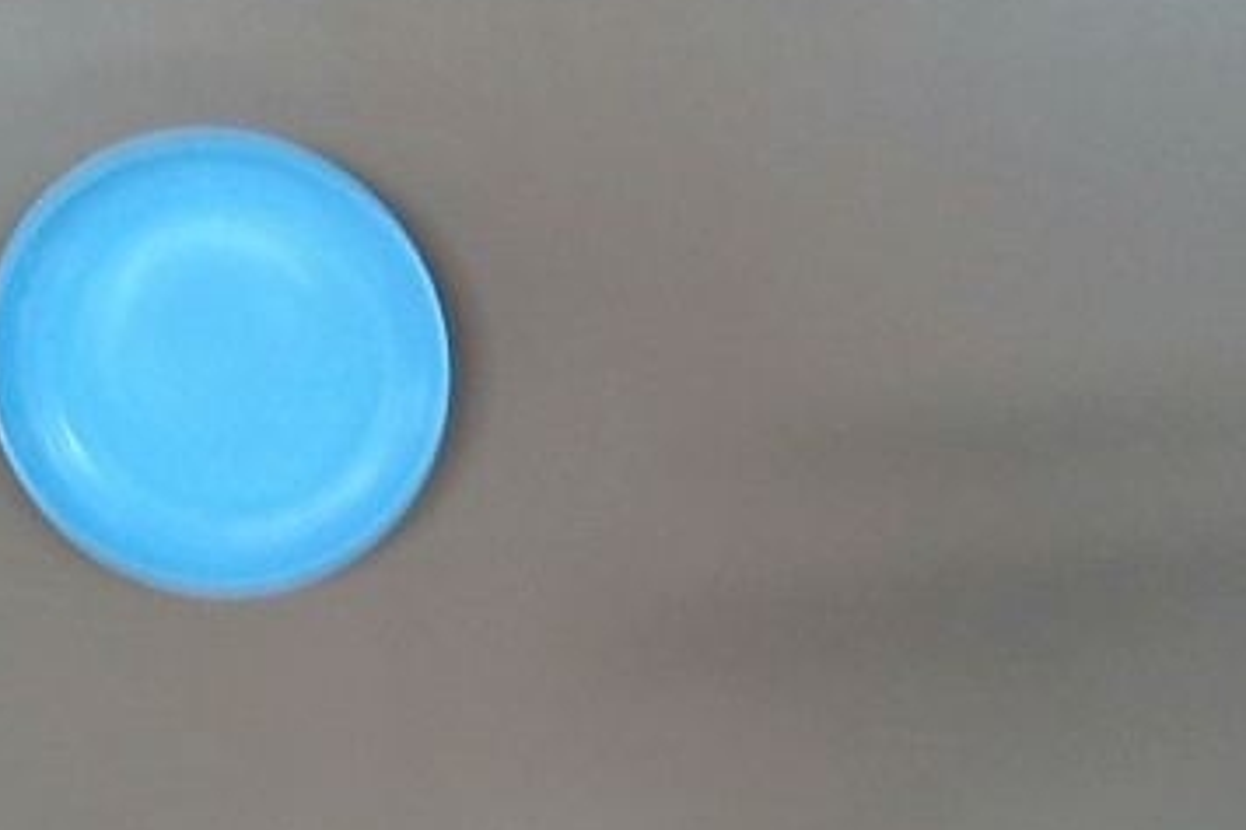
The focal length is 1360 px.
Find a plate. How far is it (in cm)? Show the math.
Position in the image: (215, 320)
Edges: (217, 131), (217, 593)
Size in pixels = 593 - 131 = 462 px
Physical size: about 20.2 cm
Distance = focal length * physical size / size in pixels = 1360 * 20.2 / 462 = 59.5 cm
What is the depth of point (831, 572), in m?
0.64
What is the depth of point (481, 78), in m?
0.58
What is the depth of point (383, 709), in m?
0.65
